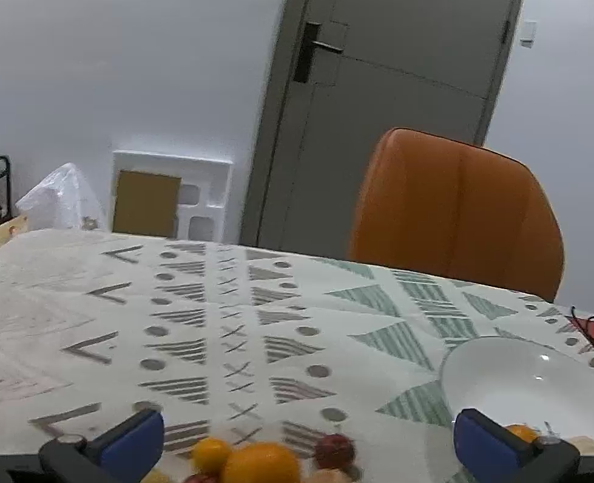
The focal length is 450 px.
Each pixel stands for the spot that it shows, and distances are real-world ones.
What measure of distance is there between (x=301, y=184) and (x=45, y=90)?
1.091 m

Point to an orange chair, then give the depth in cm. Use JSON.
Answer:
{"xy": [455, 217], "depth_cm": 83.0}

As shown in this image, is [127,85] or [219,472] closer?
[219,472]

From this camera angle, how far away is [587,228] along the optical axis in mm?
1106

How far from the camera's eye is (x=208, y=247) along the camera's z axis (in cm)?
51.5

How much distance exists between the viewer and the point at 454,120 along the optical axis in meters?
1.695

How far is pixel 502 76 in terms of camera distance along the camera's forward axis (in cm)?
162.3

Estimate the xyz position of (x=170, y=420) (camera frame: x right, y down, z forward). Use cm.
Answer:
(-8.0, 10.9, 25.7)

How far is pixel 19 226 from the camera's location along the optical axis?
1.486 m

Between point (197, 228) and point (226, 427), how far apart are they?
4.985ft

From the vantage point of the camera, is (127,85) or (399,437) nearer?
(399,437)

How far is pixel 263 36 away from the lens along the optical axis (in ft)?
5.013

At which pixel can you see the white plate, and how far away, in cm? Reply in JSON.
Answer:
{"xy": [528, 380], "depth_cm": 35.4}

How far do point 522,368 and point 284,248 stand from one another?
4.906ft

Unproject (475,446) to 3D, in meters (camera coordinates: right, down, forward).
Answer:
(0.052, 0.058, 0.113)

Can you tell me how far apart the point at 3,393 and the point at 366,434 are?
0.251 m

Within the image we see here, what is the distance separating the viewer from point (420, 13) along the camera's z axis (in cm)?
152.8

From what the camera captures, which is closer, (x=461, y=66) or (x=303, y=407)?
(x=303, y=407)

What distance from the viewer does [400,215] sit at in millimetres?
746
